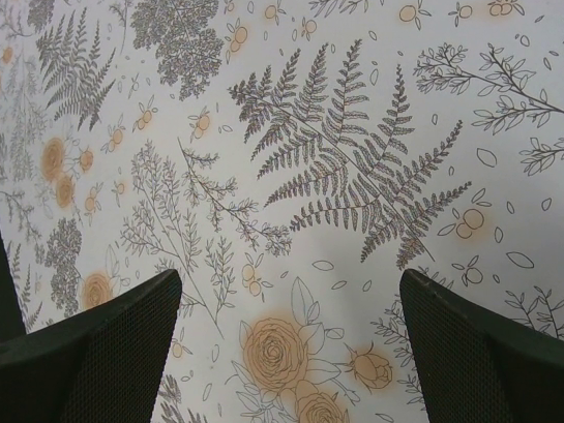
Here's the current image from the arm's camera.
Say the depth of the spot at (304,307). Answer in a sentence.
From the look of it, the spot at (304,307) is 213 mm from the camera.
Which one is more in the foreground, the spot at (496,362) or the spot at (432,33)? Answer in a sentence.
Looking at the spot at (496,362) and the spot at (432,33), the camera sits closer to the spot at (496,362).
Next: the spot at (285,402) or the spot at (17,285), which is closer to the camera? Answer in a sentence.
Between the spot at (285,402) and the spot at (17,285), the one more in the foreground is the spot at (285,402).
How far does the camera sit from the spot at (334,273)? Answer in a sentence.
Measured from the camera, the spot at (334,273) is 206 mm away.
